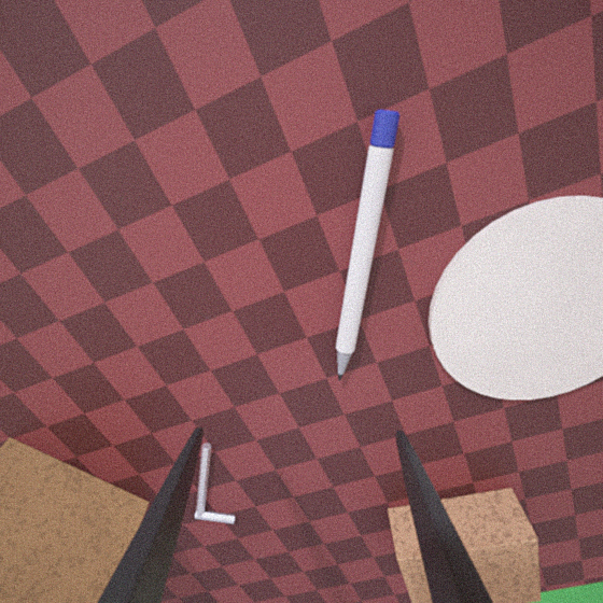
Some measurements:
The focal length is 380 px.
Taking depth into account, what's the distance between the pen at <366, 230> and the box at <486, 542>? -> about 18.7 centimeters
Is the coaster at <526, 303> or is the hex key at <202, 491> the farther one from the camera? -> the hex key
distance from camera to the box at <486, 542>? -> about 20.8 centimeters
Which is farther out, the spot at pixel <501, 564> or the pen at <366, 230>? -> the spot at pixel <501, 564>
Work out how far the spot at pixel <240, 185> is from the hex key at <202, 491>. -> about 18.5 centimeters
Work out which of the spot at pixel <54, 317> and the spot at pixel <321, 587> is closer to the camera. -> the spot at pixel <54, 317>
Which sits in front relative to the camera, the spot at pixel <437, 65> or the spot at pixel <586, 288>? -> the spot at pixel <437, 65>
